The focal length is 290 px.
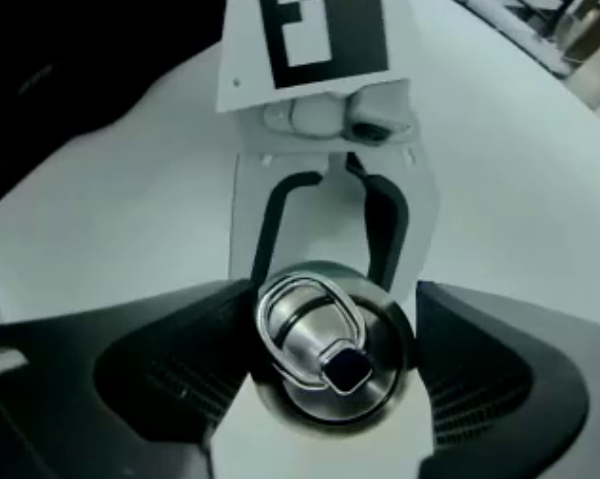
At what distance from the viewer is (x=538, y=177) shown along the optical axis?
0.813ft

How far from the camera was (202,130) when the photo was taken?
23.0cm

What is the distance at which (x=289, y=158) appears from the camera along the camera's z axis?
13.3 cm

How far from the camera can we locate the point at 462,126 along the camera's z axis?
253mm

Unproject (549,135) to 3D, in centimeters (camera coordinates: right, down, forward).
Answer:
(30.7, -10.7, 25.9)

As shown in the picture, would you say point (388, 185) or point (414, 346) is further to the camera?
point (388, 185)

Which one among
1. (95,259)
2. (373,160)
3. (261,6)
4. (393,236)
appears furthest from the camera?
(95,259)

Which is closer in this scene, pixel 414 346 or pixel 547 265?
pixel 414 346

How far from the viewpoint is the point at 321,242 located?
22.5 cm

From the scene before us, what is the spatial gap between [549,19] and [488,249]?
2.27 m

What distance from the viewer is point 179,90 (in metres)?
0.23

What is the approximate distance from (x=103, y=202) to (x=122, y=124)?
0.07m

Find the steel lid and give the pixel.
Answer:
(335, 352)

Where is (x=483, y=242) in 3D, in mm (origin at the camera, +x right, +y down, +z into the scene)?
(163, 11, 234)

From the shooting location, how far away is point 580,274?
0.23 m

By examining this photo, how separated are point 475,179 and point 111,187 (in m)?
0.33

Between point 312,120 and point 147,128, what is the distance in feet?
0.60

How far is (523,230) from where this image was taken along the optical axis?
0.778ft
